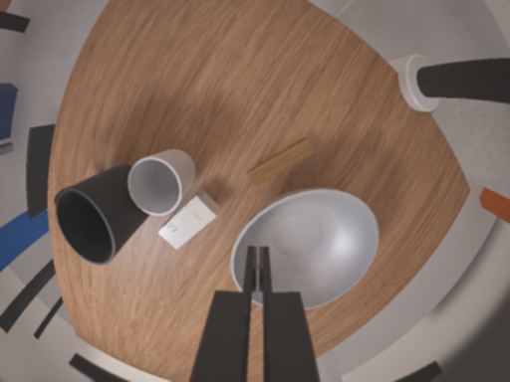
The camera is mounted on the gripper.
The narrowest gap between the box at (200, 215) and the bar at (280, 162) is 5.5 cm.
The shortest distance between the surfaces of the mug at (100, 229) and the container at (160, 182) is 1.3 cm.
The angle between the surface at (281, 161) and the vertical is 89 deg.
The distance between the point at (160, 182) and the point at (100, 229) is 11.3 cm.
